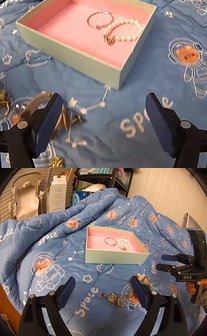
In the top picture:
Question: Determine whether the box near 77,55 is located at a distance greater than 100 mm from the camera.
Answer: Yep.

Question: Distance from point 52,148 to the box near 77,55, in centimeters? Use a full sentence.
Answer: The vector from the box near 77,55 to point 52,148 has a length of 11.8 cm.

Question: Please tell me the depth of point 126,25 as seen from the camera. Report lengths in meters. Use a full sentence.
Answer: Point 126,25 appears at a camera distance of 0.259 m.

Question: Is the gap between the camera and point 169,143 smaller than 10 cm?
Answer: Yep.

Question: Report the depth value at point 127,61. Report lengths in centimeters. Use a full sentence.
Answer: From the lens, point 127,61 is about 16.6 cm away.

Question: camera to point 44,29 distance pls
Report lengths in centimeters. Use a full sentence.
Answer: Seen from the camera, point 44,29 lies at a depth of 26.1 cm.

